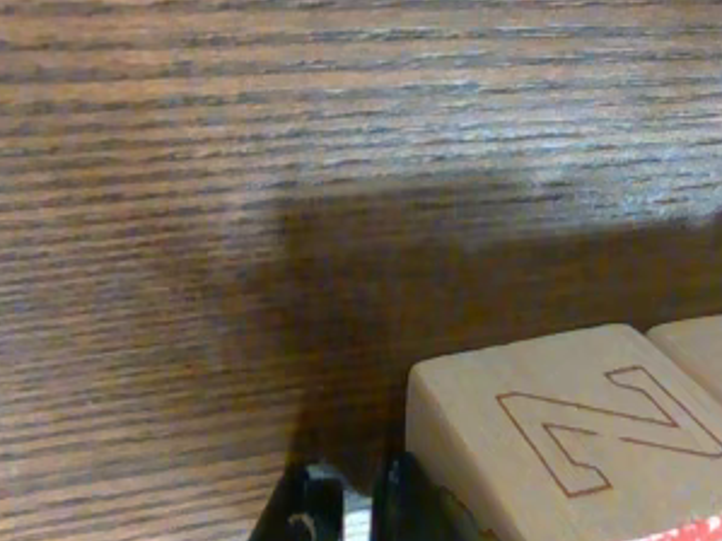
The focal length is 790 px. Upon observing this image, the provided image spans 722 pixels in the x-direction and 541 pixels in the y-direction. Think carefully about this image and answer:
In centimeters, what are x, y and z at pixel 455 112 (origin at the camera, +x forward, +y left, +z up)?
(8.0, -1.0, 1.6)

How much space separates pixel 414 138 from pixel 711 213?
0.04 metres

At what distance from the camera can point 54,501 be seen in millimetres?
88

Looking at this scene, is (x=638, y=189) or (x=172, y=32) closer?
(x=172, y=32)

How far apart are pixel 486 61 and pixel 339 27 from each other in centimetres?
1.6

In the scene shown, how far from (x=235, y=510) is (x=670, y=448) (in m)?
0.05

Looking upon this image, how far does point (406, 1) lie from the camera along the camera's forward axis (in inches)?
2.87

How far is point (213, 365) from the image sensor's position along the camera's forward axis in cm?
8.6

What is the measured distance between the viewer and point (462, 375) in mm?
90

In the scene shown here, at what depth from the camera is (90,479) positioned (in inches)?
3.46

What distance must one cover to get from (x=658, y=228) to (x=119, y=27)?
6.6cm

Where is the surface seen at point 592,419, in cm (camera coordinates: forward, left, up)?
(8.5, -2.4, -1.6)

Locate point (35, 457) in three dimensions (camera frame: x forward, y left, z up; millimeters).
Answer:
(84, 35, -20)

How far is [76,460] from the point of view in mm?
86

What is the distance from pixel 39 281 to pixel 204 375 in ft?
0.07

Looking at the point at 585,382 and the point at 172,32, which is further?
the point at 585,382

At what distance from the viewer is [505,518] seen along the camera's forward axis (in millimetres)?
74

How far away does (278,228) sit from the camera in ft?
0.26

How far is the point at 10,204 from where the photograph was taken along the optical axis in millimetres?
71
